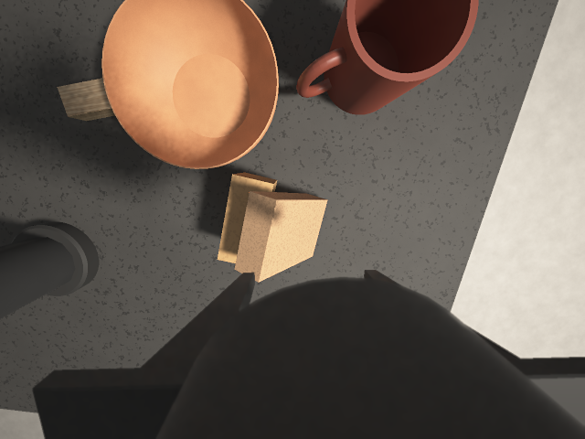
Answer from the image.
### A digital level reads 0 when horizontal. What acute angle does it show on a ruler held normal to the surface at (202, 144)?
54 degrees

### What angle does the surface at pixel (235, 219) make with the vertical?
90 degrees

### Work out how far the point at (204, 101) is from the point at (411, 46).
21.0 centimetres

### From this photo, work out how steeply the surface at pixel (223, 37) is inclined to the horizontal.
42 degrees

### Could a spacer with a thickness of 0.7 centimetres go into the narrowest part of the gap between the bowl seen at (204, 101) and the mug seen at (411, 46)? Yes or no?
Yes

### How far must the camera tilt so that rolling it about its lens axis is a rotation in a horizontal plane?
13 degrees

